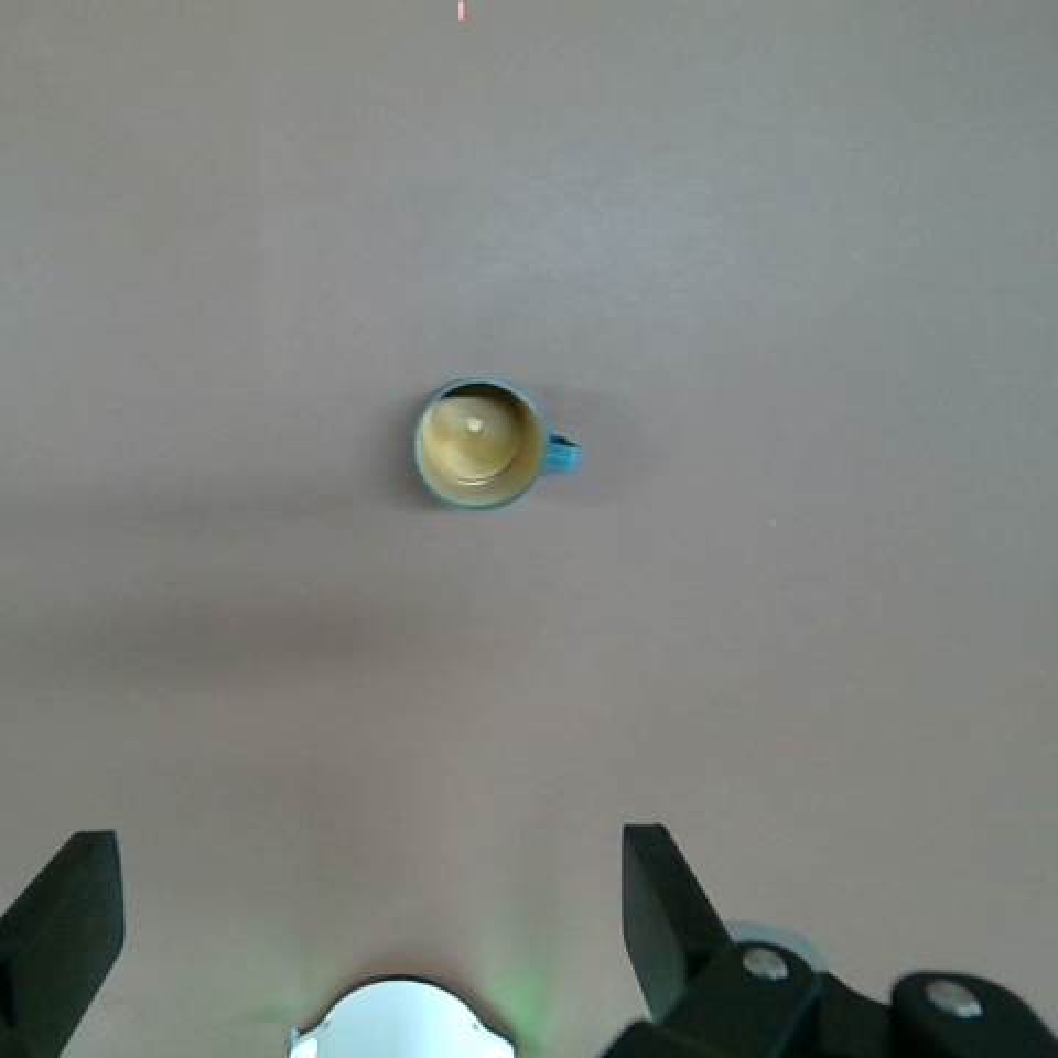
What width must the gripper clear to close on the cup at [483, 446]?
Somewhere near 9.3cm.

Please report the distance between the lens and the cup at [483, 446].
The depth is 60.9cm.

